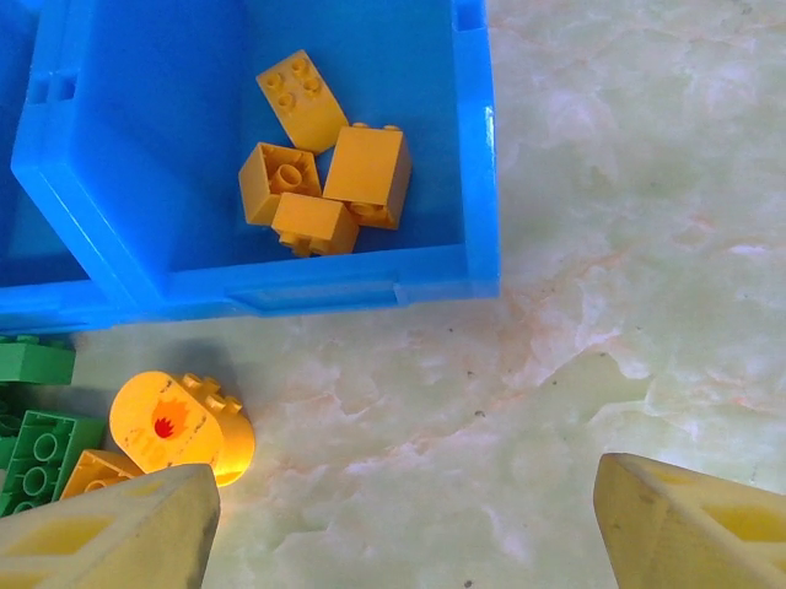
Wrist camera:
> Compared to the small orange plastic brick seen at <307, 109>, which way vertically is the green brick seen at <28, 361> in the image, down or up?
Down.
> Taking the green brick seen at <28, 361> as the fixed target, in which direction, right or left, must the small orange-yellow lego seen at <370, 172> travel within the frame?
Left.
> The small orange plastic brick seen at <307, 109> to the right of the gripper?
No.
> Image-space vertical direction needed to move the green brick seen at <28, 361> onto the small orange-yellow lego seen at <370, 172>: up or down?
Up.
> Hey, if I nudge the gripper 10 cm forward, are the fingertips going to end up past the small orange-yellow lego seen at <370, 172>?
No.
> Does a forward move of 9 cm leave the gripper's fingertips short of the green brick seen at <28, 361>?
Yes.
